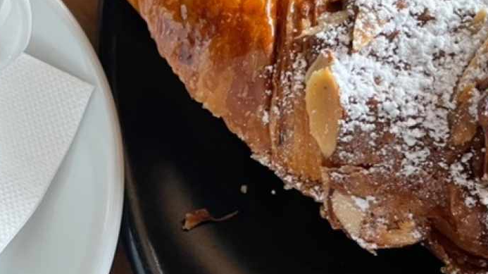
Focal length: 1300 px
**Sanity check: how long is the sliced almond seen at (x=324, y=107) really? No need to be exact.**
Taking its longest dimension, the sliced almond seen at (x=324, y=107) measures about 1 inch.

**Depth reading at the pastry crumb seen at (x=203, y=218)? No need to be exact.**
By my estimate, the pastry crumb seen at (x=203, y=218) is 14 inches from the camera.

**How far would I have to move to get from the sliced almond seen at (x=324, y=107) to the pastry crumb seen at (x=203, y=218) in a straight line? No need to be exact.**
Measured point to point, the sliced almond seen at (x=324, y=107) and the pastry crumb seen at (x=203, y=218) are 2 inches apart.

